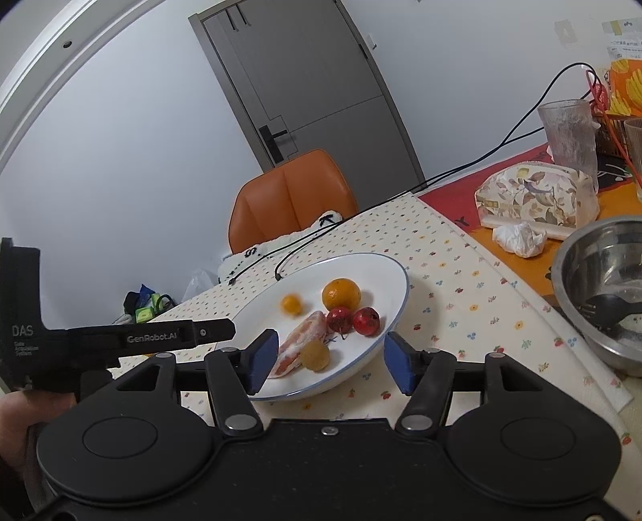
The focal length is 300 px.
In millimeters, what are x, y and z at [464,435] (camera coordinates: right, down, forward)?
(27, 34, 49)

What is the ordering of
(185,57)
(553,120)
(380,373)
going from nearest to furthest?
(380,373), (553,120), (185,57)

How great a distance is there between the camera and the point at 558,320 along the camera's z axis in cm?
16.6

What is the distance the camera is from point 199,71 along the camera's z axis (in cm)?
141.1

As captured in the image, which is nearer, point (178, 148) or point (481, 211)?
point (481, 211)

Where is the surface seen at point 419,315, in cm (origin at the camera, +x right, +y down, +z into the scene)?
(8.1, 4.6, 26.1)

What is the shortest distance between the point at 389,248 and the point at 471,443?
37.1cm

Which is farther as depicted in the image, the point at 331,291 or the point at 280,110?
the point at 280,110

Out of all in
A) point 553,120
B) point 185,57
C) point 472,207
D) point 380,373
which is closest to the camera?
point 380,373

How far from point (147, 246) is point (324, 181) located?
1519mm

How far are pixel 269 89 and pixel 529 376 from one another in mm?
1825

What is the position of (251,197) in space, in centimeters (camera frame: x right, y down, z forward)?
(-27.3, -23.3, 99.9)

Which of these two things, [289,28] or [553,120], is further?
[289,28]

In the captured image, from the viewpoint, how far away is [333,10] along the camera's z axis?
1.338m

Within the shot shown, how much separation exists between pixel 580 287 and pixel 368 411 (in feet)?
0.595

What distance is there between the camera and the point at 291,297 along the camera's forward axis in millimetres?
340

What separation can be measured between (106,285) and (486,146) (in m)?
2.522

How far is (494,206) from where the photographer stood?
30.8 cm

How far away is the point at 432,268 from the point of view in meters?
0.315

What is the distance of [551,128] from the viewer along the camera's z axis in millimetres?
270

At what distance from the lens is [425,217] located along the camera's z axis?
0.442 m

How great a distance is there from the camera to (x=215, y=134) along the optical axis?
1578 millimetres

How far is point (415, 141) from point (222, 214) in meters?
1.244
